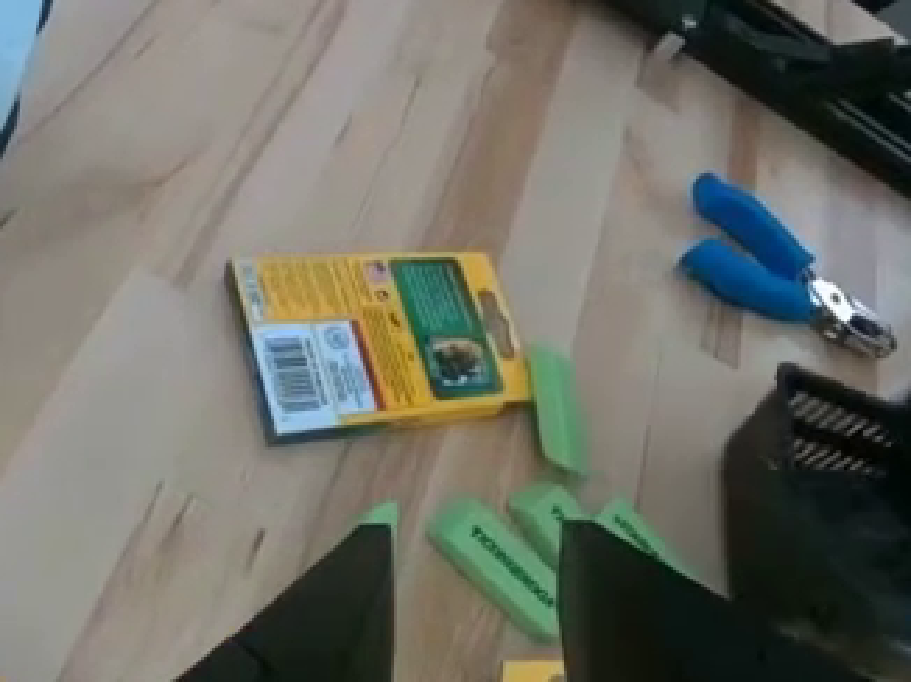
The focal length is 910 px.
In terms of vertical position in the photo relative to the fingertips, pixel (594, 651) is further down.
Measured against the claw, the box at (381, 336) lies left.
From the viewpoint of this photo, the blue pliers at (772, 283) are 45.3 centimetres away.
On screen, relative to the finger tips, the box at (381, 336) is higher.
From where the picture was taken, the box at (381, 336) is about 34.7 centimetres away.
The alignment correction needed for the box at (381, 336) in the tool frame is 1.9 centimetres left and 4.0 centimetres down.
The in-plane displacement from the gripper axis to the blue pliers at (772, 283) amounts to 17.4 centimetres right and 4.4 centimetres down.
